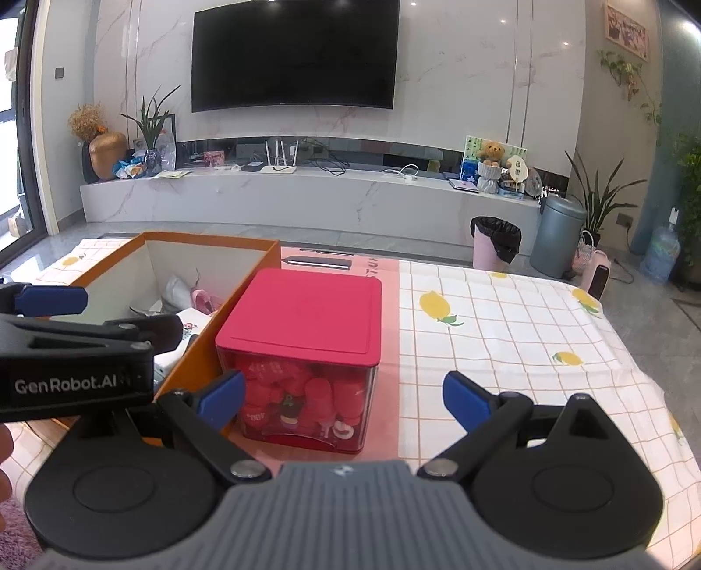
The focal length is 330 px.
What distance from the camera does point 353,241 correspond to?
65.05 inches

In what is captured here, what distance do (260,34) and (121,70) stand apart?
1123 millimetres

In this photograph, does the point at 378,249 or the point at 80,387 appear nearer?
the point at 80,387

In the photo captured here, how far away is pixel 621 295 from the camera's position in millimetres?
1366

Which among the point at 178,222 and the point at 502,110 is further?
the point at 178,222

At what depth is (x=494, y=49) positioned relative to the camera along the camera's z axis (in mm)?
1297

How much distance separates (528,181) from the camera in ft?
5.287

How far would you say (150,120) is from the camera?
1614mm

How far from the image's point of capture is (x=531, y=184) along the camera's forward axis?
63.43 inches

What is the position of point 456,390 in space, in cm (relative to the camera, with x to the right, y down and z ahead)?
(4.3, 3.7, 11.8)

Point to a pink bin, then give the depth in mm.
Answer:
[489, 249], 1345 mm

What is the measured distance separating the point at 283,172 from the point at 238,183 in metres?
0.258

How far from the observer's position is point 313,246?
1571 millimetres

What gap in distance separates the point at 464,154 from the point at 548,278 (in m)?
0.828

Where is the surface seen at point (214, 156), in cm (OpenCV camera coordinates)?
(-82.8, -87.1, 182.7)

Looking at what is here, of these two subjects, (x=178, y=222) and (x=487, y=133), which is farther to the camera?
(x=178, y=222)

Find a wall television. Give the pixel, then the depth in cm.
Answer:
(296, 55), 139.1 cm

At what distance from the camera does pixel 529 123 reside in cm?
149.8

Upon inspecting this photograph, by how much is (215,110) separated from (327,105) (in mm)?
721
